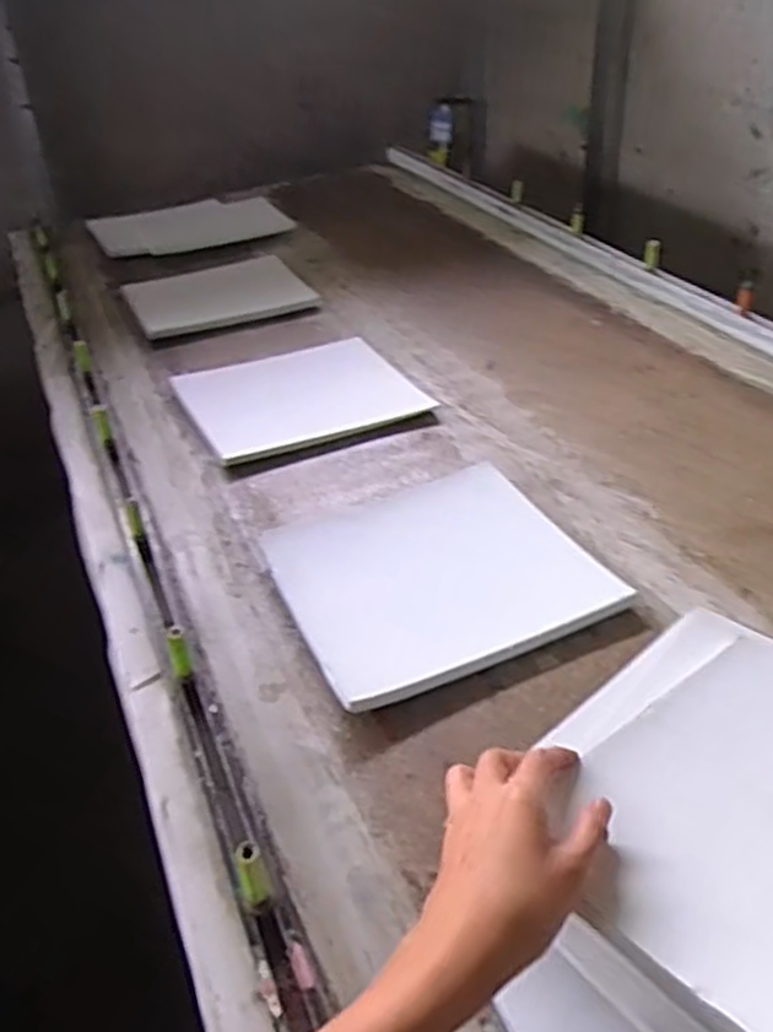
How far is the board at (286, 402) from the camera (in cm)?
105.4
